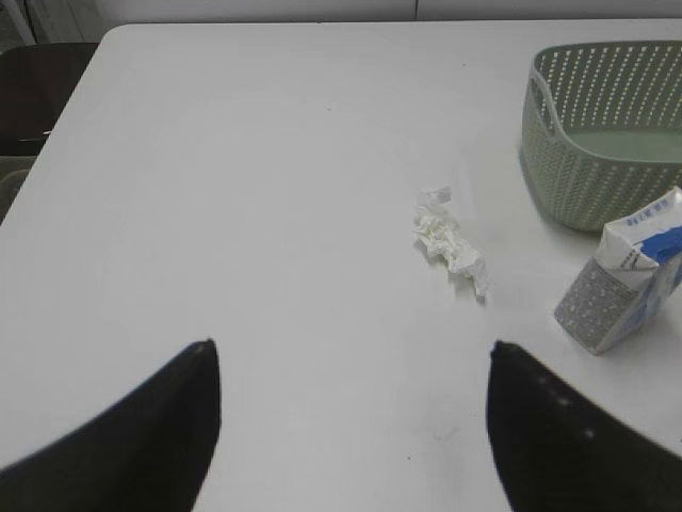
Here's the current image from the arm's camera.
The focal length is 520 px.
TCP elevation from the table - 22.9 centimeters.
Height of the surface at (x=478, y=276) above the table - 1.9 centimeters.
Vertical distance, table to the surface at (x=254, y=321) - 0.0 centimeters.
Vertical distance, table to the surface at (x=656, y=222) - 10.1 centimeters.
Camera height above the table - 34.2 centimeters.
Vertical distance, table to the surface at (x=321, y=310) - 0.0 centimeters.
